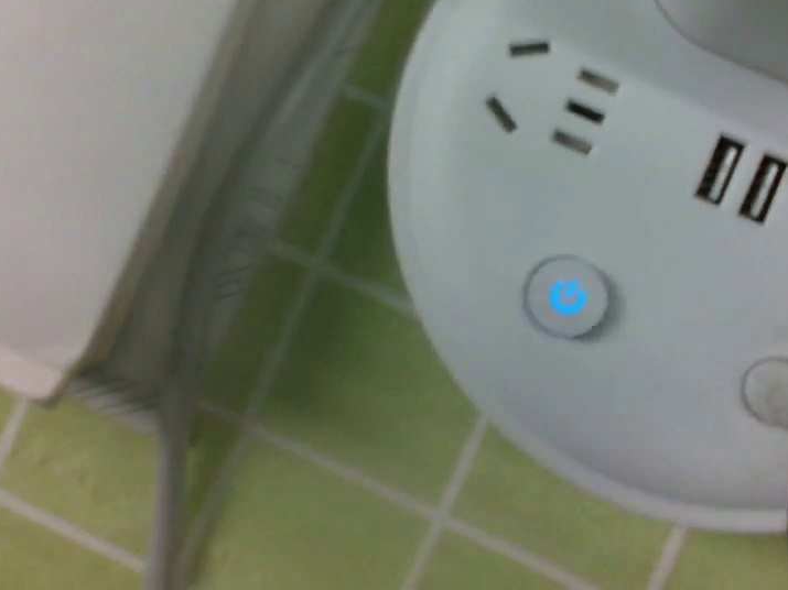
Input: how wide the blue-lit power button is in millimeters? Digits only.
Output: 15
